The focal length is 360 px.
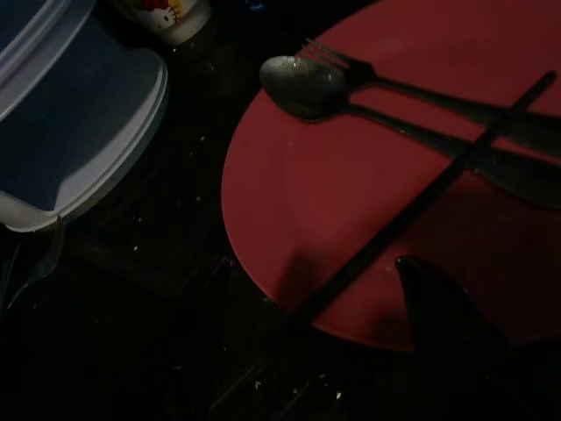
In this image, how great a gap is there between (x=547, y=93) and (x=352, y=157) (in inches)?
3.54

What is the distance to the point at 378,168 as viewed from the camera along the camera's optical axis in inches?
7.15

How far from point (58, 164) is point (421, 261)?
351mm

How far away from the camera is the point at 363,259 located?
0.155m

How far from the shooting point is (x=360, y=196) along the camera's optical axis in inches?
7.02

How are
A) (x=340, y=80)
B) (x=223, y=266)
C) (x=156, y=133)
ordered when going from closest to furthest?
1. (x=223, y=266)
2. (x=340, y=80)
3. (x=156, y=133)

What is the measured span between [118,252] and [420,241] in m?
0.213

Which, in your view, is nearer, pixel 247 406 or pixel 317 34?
pixel 247 406

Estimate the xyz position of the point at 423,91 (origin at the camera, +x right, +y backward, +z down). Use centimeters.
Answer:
(7.5, -18.9, -6.3)

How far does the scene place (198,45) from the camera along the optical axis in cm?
35.8

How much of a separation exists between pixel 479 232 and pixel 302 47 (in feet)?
0.572

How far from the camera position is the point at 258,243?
0.590 ft

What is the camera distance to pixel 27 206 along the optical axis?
0.991 feet

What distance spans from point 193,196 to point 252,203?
0.070m

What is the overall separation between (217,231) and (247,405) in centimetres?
9.8

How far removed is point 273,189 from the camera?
202 millimetres

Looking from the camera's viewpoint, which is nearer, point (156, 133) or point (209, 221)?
point (209, 221)

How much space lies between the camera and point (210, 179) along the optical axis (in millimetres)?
247

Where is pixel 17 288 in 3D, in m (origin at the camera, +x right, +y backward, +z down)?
(-0.222, -0.296, 0.065)

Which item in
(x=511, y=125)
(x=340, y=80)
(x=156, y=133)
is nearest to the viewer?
(x=511, y=125)

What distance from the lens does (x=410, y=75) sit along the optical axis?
0.200 meters

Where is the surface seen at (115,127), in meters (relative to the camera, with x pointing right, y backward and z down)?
(-0.156, -0.330, -0.076)

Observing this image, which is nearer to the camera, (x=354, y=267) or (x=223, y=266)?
(x=223, y=266)
